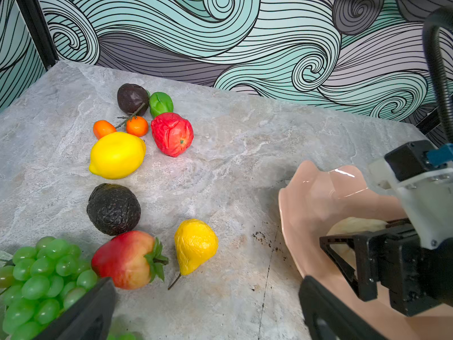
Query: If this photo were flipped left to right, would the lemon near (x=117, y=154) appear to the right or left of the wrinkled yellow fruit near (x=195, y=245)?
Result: Right
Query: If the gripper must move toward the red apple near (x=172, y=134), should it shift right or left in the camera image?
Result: Left
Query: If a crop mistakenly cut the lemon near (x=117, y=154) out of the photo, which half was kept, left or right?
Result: Right
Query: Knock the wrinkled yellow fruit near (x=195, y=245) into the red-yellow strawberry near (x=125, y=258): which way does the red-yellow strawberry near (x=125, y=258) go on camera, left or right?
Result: Left
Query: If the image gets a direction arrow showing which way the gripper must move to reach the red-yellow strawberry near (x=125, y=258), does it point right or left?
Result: Left
